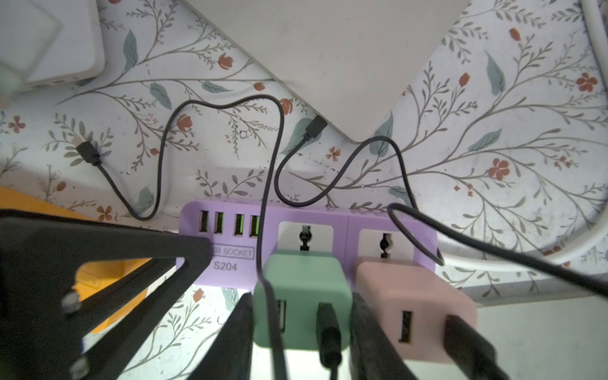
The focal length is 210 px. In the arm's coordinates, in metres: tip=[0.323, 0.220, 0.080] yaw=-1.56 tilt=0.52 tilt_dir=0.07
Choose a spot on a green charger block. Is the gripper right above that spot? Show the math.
Green charger block: pixel (307, 279)
Where the gripper would land: (302, 307)
Gap right in the picture ~ 0.002 m
Gap up in the picture ~ 0.015 m
Picture right, in the arm's axes = (cos(yaw), sin(yaw)) = (cos(-1.56), sin(-1.56)) = (0.011, -1.000)
Picture up, in the arm's axes = (-sin(yaw), cos(yaw)) = (1.000, 0.011)
Move = gap right * picture right + gap up * picture up = 0.002 * (0.011, -1.000) + 0.015 * (1.000, 0.011) = (0.015, -0.002) m
New position = tip + move = (0.323, 0.220) + (0.015, -0.002) = (0.338, 0.218) m
Length of the move = sqrt(0.015**2 + (-0.002)**2) = 0.015 m
Lined up (within 0.02 m)? 0.015 < 0.02, so yes
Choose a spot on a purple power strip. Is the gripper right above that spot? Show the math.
Purple power strip: pixel (231, 271)
Where the gripper would land: (302, 307)
Gap right in the picture ~ -0.045 m
Gap up in the picture ~ 0.004 m
Picture right, in the arm's axes = (cos(yaw), sin(yaw)) = (cos(-1.56), sin(-1.56)) = (0.011, -1.000)
Picture up, in the arm's axes = (-sin(yaw), cos(yaw)) = (1.000, 0.011)
Move = gap right * picture right + gap up * picture up = -0.045 * (0.011, -1.000) + 0.004 * (1.000, 0.011) = (0.004, 0.045) m
New position = tip + move = (0.323, 0.220) + (0.004, 0.045) = (0.327, 0.265) m
Length of the move = sqrt(0.004**2 + 0.045**2) = 0.045 m
Lined up (within 0.02 m)? 0.045 >= 0.02, so no
